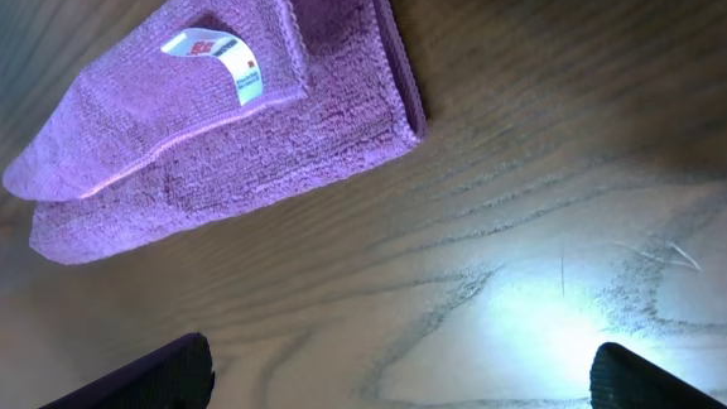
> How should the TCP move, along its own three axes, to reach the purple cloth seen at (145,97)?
Left by 0.118 m, up by 0.045 m and forward by 0.122 m
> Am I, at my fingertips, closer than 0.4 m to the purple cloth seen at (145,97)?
Yep
